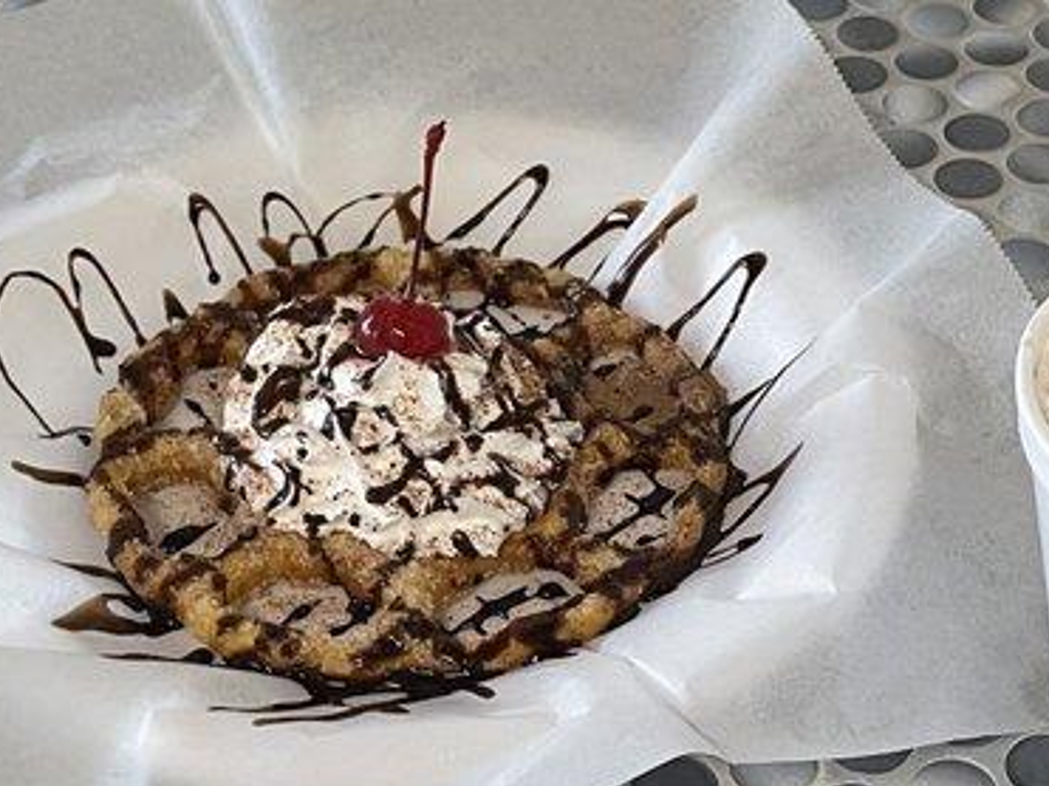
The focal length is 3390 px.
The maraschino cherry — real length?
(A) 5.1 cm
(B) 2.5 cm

A

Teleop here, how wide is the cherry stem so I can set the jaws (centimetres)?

0.2 cm

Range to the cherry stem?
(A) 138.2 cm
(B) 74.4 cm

B

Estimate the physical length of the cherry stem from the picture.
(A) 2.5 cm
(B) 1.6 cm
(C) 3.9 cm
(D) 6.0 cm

C

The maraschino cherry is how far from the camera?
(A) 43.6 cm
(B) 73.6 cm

B

